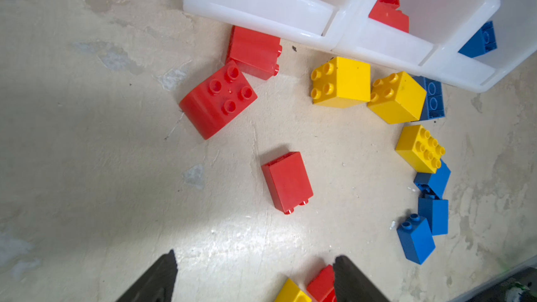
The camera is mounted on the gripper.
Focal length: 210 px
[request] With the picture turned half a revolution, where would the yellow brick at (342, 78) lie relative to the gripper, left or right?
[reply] left
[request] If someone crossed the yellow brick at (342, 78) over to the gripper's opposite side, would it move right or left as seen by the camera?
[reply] left
